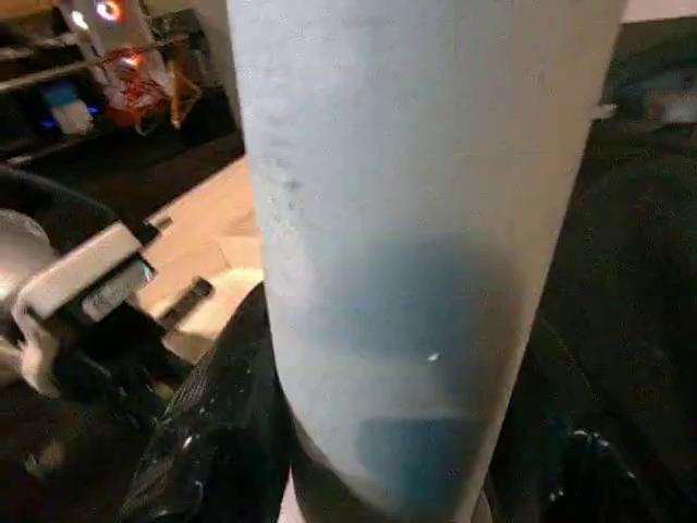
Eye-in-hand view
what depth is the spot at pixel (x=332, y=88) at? 0.043 metres
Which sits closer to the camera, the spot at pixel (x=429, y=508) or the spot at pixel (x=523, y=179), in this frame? the spot at pixel (x=523, y=179)
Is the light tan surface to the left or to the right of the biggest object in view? Left
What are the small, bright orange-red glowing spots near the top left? They appear to be lights on some equipment in the background.
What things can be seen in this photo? A large pale cylindrical object, shiny black gripper parts on either side of it, a white-and-black device, a light tan surface and a cluttered dark background.
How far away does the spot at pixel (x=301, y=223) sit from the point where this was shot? 0.053 metres
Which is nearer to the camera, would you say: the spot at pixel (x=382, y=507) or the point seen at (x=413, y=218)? the point seen at (x=413, y=218)
